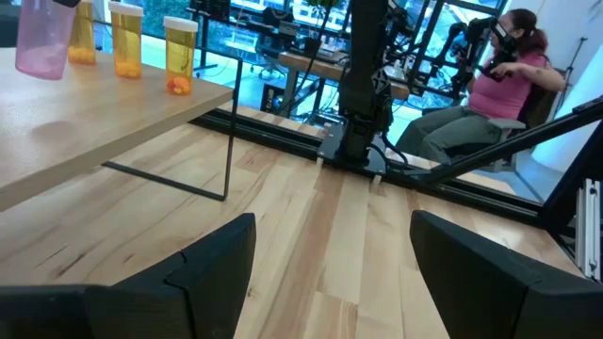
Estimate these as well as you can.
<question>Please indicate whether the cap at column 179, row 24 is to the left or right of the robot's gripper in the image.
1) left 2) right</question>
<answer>1</answer>
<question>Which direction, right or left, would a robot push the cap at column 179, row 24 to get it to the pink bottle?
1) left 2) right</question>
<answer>1</answer>
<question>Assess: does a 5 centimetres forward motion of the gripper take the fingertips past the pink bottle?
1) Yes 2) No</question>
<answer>2</answer>
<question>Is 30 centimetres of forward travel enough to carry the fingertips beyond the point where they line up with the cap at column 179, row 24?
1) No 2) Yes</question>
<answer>2</answer>
